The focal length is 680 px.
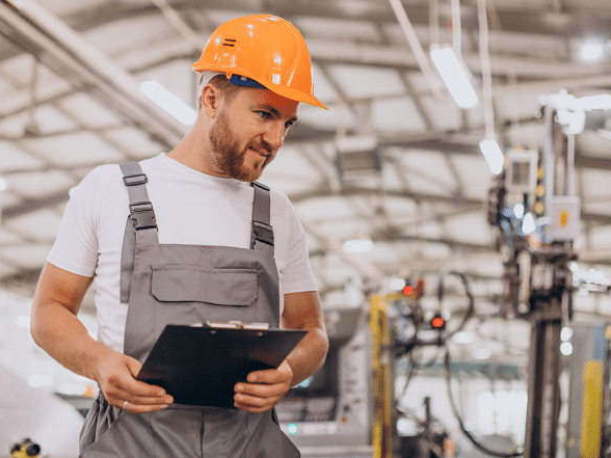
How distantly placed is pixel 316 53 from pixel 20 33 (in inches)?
157

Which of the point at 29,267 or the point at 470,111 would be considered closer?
the point at 470,111

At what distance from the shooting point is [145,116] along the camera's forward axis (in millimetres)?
8256

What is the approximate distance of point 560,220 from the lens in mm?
4092

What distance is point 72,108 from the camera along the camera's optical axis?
9.79 m

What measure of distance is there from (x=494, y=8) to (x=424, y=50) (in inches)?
46.5

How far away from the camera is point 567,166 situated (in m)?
4.49

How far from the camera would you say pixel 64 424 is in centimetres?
327

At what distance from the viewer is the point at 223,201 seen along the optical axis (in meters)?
1.50

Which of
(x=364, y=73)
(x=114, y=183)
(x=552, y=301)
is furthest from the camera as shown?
(x=364, y=73)

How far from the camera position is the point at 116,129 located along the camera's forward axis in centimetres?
1050

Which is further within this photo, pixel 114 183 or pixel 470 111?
pixel 470 111

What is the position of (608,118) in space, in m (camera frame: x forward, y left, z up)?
(4.51, -2.01, 0.73)

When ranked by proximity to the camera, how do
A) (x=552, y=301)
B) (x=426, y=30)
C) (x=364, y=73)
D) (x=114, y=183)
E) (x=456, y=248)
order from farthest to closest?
(x=456, y=248) > (x=364, y=73) > (x=426, y=30) > (x=552, y=301) > (x=114, y=183)

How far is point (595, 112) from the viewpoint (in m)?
4.46

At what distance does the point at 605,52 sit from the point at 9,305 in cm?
1475

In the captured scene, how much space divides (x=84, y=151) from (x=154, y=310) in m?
10.3

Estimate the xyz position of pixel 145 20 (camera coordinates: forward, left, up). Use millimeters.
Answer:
(8466, 1997, 2615)

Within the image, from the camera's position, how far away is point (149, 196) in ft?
4.73

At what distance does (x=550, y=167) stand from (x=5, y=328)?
53.6 feet

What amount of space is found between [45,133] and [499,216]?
7741mm

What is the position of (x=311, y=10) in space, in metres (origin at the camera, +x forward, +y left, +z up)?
(8.09, -0.07, 2.61)
